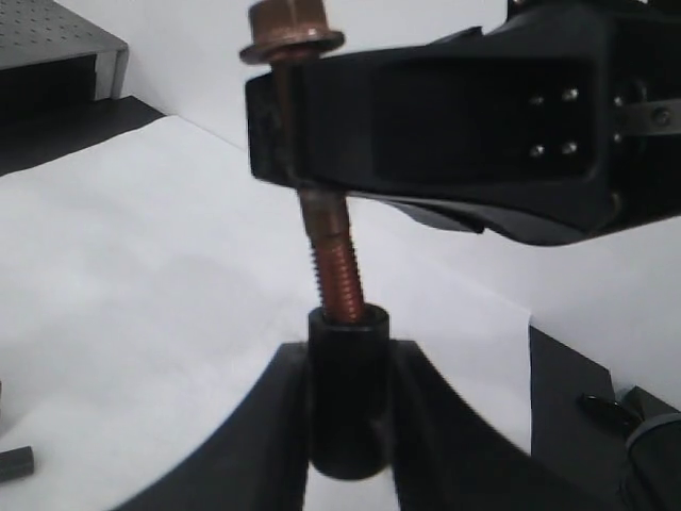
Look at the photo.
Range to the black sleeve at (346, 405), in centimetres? 10.4 centimetres
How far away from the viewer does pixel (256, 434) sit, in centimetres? 7.9 centimetres
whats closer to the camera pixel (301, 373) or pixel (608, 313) pixel (301, 373)
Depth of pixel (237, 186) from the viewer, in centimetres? 65.5 centimetres
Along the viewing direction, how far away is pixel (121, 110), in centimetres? 70.0 centimetres
